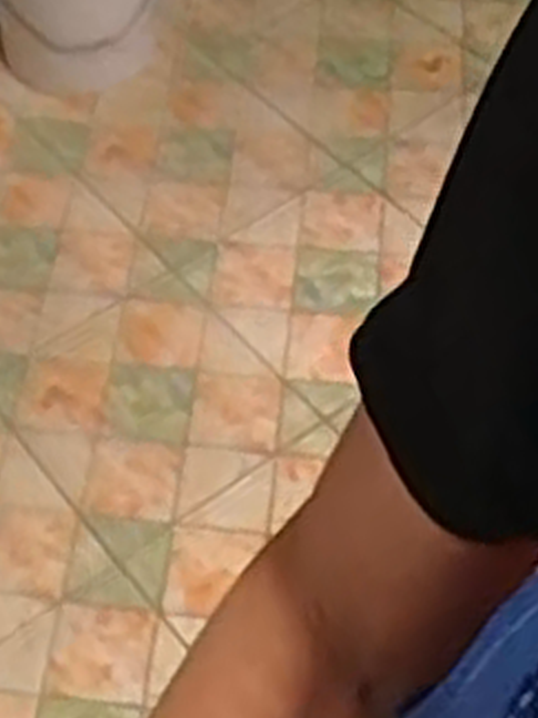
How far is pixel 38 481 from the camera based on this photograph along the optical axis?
63.16 inches

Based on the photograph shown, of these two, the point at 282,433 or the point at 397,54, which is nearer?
the point at 282,433

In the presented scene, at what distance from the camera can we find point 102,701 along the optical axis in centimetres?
140.3

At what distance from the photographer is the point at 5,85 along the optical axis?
1.915 metres

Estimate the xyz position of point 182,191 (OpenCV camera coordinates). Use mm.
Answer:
(-117, -228, 1831)

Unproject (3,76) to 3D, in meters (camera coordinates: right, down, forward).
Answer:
(-0.387, -0.412, 1.919)

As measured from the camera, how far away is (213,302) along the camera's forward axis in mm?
1752

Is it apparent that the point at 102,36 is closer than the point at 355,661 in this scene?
No

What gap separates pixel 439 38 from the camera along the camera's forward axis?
201.3cm

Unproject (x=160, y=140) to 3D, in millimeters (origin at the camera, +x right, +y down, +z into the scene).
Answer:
(-152, -308, 1887)

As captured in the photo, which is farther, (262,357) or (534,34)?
(262,357)

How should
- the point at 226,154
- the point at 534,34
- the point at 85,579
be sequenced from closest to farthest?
1. the point at 534,34
2. the point at 85,579
3. the point at 226,154

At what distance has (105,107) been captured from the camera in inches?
75.05

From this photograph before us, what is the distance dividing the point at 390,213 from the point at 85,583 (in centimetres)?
66.3

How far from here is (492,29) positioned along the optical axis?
2.064 m

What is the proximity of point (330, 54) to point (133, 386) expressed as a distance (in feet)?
2.182

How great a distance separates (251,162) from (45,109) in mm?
314

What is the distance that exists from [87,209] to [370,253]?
1.286ft

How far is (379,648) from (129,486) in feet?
3.925

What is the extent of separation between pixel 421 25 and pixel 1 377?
0.861 m

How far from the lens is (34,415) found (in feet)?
5.255

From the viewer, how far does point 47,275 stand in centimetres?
177.3

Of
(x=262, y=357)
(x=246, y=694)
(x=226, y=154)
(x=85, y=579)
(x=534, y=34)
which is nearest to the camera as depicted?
(x=534, y=34)
